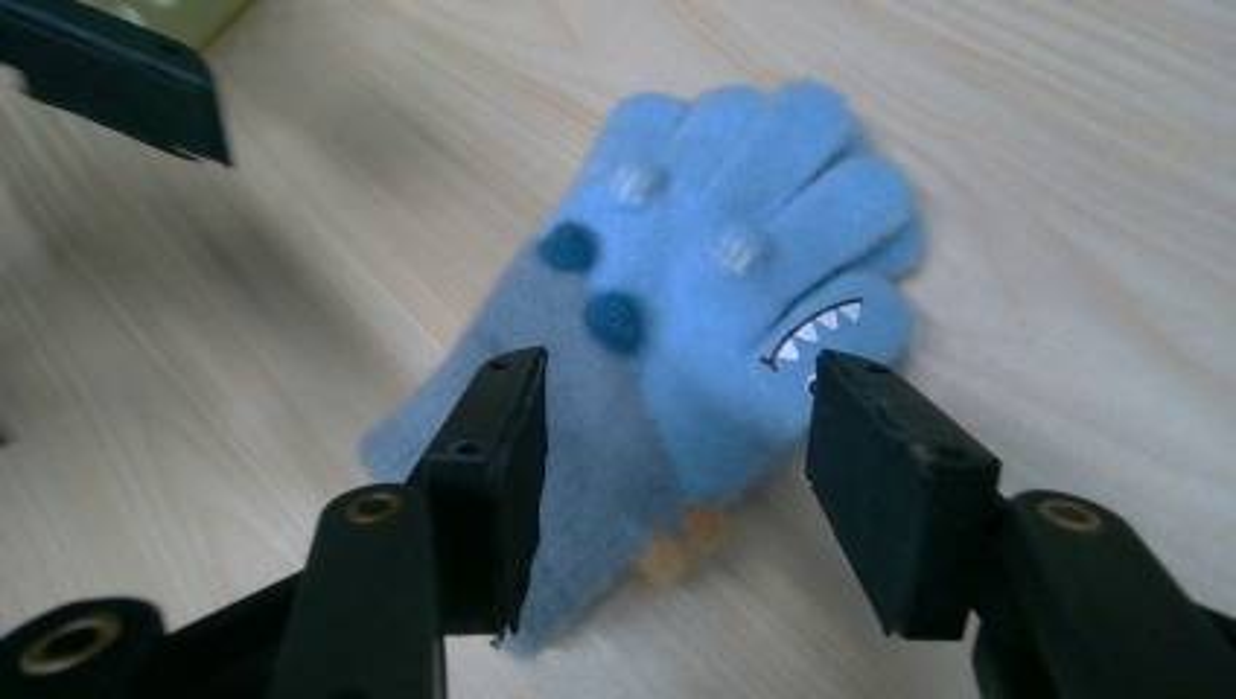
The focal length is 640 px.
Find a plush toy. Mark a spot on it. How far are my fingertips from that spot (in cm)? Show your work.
Where the fingertips would meet: pixel (667, 386), depth ≈ 11.2 cm
Plush toy: pixel (724, 249), depth ≈ 14.4 cm
Ahead = object depth − fingertip depth = 14.4 − 11.2 = 3.2 cm
Right of the fingertips ≈ 1.5 cm
Down from the fingertips ≈ -2.9 cm
Straight-line distance = √(ahead² + right² + down²) = √(3.2² + 1.5² + (-2.9)²) = 4.6 cm
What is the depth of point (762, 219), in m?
0.146
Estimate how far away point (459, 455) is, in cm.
7.1
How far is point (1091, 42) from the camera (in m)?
0.148
